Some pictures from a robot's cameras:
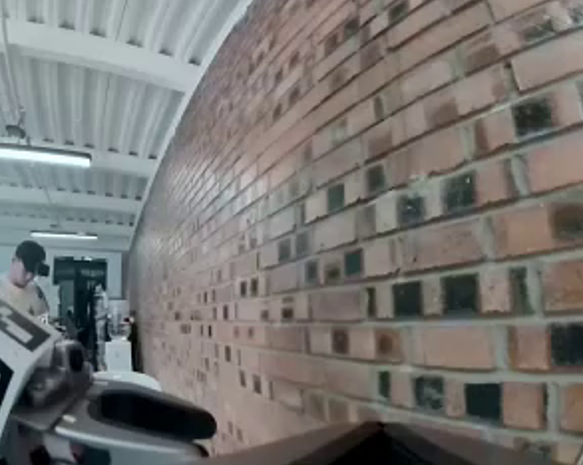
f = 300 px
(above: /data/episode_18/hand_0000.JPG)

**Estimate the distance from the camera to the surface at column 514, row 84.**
26.5 cm

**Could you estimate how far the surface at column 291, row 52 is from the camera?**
76.9 cm

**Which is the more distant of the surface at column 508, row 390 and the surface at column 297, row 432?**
The surface at column 297, row 432

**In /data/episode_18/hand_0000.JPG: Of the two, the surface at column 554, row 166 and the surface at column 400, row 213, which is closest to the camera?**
The surface at column 554, row 166

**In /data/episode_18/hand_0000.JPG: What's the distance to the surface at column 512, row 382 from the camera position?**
22.0 cm

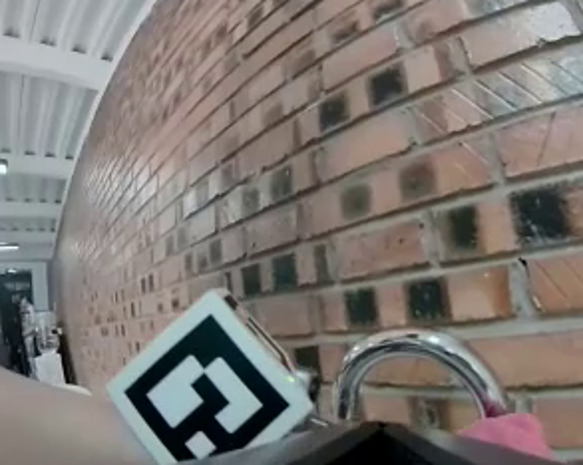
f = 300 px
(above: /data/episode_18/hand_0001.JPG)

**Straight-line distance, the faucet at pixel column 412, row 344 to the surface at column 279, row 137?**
34.8 cm

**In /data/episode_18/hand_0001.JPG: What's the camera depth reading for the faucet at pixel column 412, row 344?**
18.2 cm

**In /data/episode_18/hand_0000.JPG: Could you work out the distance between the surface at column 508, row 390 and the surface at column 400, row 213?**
25.6 cm

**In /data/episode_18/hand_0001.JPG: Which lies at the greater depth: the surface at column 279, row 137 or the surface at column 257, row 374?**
The surface at column 279, row 137

